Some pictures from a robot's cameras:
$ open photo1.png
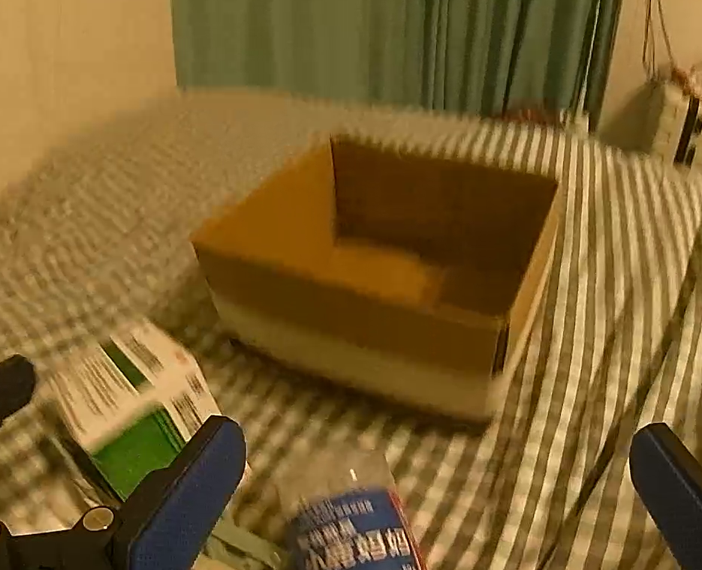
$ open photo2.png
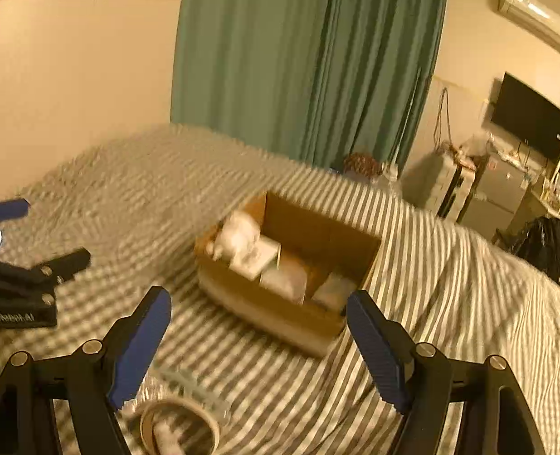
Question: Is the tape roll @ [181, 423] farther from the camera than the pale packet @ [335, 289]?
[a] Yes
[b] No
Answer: [b] No

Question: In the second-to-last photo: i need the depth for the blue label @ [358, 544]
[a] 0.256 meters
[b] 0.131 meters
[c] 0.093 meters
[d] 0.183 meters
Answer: [d] 0.183 meters

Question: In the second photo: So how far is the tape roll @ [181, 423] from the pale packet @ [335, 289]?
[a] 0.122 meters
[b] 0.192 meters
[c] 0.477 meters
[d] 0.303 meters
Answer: [d] 0.303 meters

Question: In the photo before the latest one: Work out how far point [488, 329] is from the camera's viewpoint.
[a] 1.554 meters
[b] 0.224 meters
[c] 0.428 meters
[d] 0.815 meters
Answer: [b] 0.224 meters

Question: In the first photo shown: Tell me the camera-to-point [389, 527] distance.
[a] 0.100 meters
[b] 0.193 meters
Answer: [b] 0.193 meters

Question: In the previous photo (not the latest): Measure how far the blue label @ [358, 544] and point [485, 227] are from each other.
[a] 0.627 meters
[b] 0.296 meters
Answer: [b] 0.296 meters

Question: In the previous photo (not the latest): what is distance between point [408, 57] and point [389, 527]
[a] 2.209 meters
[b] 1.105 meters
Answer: [a] 2.209 meters

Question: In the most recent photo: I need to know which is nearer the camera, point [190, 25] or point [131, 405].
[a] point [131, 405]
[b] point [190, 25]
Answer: [a] point [131, 405]

